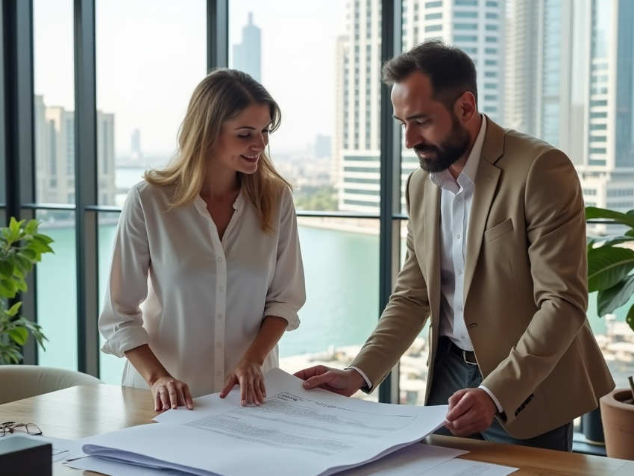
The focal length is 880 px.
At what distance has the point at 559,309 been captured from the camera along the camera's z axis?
6.27 ft

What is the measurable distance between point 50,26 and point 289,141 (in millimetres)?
1621

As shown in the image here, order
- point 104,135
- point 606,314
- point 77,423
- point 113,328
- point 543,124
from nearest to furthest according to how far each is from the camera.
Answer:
point 77,423
point 113,328
point 606,314
point 543,124
point 104,135

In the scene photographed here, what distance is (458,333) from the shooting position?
7.11 ft

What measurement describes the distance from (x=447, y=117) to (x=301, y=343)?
8.47 feet

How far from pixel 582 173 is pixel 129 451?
2.96 metres

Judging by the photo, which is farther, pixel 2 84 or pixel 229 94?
pixel 2 84

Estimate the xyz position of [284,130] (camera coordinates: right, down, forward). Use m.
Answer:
(-0.17, -0.55, 4.51)

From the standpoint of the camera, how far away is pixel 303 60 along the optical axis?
4495mm

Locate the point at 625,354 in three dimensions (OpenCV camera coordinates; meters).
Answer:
(1.39, 0.53, 4.00)

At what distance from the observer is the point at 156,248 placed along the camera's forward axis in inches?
93.9

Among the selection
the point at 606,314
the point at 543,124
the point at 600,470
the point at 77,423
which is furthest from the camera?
the point at 543,124

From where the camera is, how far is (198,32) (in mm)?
4618

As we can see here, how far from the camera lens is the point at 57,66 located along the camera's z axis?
4994 mm

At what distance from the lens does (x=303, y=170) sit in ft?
14.8

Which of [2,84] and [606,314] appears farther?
[2,84]

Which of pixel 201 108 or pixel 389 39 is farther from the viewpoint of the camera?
pixel 389 39

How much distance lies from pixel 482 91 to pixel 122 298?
2.40 m

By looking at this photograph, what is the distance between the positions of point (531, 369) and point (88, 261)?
139 inches

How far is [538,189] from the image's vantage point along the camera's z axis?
202 centimetres

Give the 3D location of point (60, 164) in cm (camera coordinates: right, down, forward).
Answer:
(-148, -42, 506)

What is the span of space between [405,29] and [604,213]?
57.6 inches

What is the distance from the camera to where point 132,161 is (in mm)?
4890
